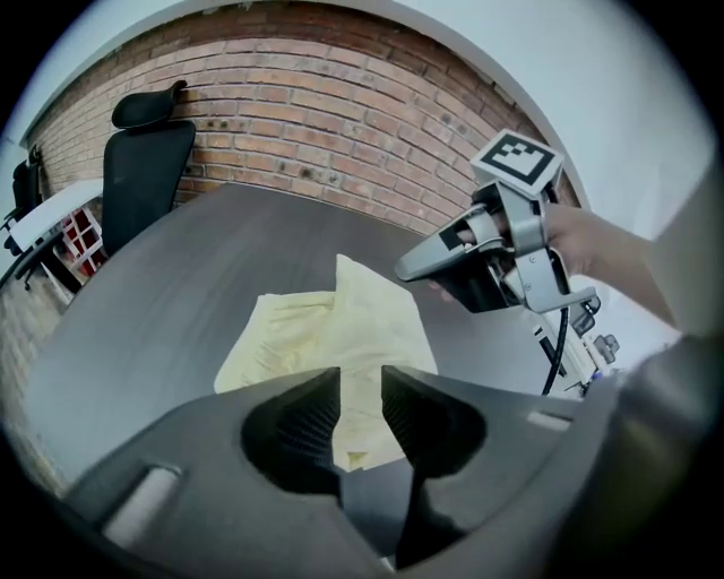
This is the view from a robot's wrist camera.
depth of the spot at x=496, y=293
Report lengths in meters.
0.145 meters
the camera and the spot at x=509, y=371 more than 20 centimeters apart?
Yep
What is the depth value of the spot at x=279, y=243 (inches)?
13.2 inches
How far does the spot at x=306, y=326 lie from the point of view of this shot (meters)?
0.221 meters
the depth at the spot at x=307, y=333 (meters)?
0.215 meters
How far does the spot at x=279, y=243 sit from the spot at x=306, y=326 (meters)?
0.207 meters
